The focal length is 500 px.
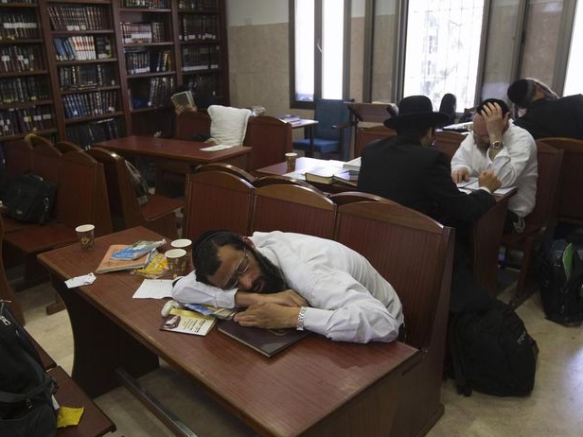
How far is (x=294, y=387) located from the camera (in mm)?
1085

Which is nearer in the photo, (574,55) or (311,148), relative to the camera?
(574,55)

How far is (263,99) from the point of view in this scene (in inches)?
258

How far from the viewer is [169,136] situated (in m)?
6.23

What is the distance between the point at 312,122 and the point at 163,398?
3.51 meters

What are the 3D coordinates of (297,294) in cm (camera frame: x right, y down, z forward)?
(2, 21, 136)

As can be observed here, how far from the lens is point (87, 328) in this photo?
2130 millimetres

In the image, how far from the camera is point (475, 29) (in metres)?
4.79

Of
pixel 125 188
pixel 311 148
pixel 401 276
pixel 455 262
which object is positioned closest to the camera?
pixel 401 276

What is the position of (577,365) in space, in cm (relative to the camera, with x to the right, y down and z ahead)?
(131, 67, 230)

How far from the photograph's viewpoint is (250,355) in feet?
3.98

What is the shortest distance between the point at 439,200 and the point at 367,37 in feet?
12.6

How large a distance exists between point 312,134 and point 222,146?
61.3 inches

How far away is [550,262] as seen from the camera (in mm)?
2698

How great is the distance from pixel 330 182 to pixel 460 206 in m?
0.83

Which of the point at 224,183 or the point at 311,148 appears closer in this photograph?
the point at 224,183

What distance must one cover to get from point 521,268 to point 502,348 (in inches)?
40.7

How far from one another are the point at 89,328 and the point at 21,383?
0.99 m

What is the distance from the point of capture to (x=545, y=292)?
2.72 metres

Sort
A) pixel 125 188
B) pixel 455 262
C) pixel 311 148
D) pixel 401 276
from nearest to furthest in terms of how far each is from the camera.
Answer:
pixel 401 276, pixel 455 262, pixel 125 188, pixel 311 148

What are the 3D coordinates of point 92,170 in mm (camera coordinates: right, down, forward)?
(-1163, -279, 2882)

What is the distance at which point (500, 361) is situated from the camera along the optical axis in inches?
80.3
